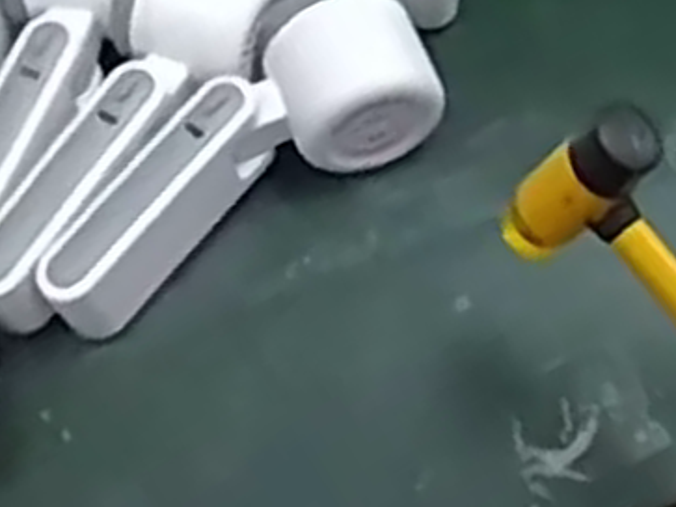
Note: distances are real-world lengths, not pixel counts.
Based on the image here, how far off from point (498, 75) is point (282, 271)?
0.13 meters

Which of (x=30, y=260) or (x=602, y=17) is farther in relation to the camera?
(x=602, y=17)

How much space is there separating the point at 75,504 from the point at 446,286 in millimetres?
152

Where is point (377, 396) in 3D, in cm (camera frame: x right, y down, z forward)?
(1.4, 5.1, 52.2)

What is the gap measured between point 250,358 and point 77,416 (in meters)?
0.06

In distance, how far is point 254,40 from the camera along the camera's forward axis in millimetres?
553

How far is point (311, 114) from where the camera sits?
0.54m

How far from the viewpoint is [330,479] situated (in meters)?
0.51

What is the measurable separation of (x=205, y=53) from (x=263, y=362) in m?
0.12

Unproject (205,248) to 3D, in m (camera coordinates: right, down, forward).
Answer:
(-0.049, -0.002, 0.553)

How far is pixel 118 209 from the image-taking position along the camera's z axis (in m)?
0.52

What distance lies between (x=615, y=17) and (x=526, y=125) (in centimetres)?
6.6

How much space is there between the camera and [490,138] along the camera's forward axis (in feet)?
1.89

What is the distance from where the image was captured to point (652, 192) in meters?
0.55

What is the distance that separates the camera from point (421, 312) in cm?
53.8

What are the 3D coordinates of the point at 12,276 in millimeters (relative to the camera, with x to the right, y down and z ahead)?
(-112, 8, 519)

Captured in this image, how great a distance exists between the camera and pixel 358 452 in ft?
1.68

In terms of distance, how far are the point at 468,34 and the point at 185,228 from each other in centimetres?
14.9

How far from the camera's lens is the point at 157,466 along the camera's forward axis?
51.9 cm

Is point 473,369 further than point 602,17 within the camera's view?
No
